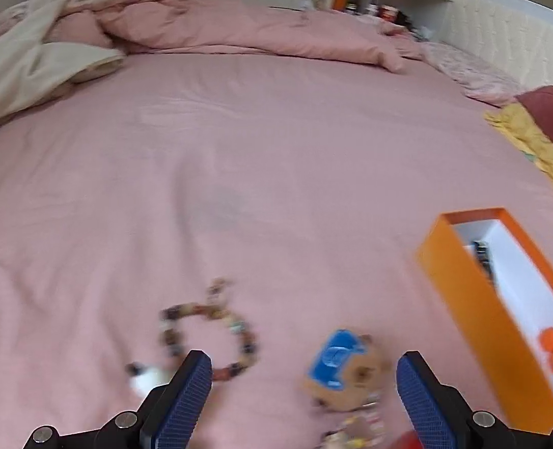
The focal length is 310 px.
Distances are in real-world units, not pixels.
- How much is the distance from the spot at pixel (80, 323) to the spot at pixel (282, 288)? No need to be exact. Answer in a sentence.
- distance from the spot at pixel (80, 323) to the spot at pixel (282, 288) is roughly 0.18 metres
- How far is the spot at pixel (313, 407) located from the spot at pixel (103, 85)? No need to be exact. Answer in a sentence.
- Measured point to point, the spot at pixel (313, 407) and the spot at pixel (103, 85) are 0.77 metres apart.
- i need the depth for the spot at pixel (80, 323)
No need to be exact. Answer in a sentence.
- From the lens, the spot at pixel (80, 323) is about 0.22 metres away.
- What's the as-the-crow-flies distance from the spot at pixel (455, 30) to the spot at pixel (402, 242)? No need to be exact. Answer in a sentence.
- From the spot at pixel (455, 30) to the spot at pixel (402, 242) it is 1.57 metres.
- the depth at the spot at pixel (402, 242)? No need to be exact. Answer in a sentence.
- The camera sees the spot at pixel (402, 242) at a depth of 0.33 metres.
